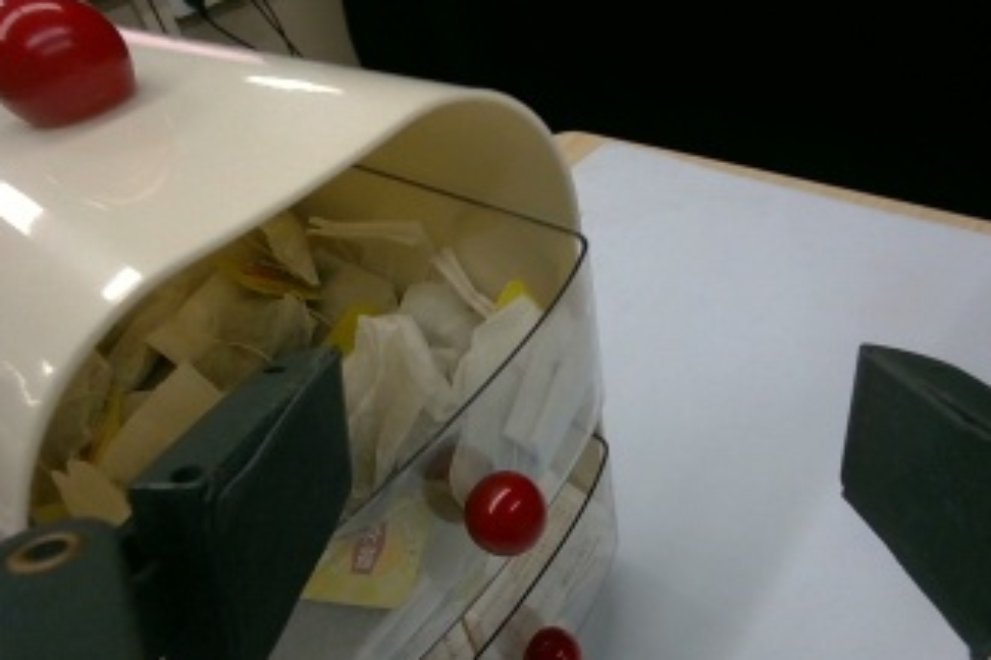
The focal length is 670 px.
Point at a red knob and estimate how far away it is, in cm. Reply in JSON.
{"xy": [552, 658], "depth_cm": 19.3}
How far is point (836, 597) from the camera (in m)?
0.25
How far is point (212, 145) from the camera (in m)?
0.12
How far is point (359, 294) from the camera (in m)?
0.19
